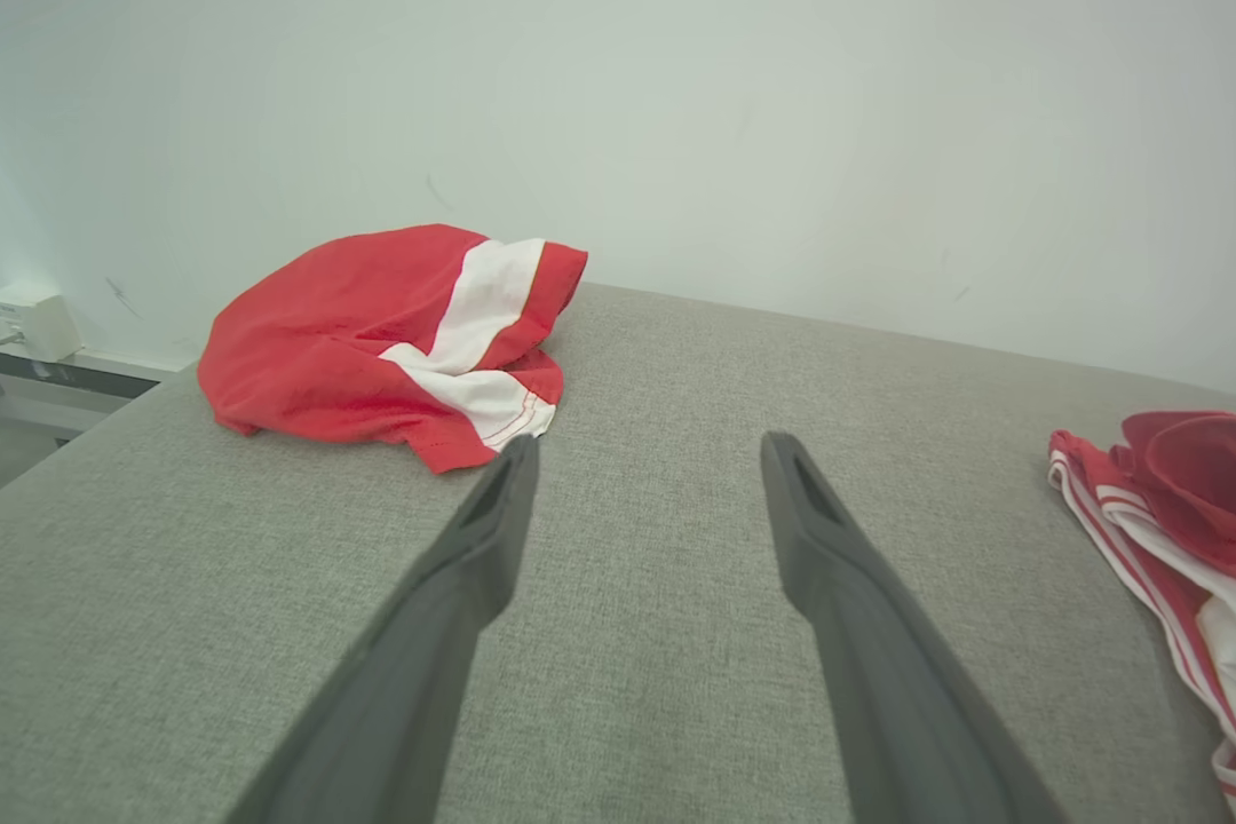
Ignoring the half of the frame that the garment at pixel column 371, row 347 is missing from, which half remains to look at, right or left?
left
Were the photo reflected across its horizontal midline, where would the garment at pixel column 371, row 347 end up, left or right?
left
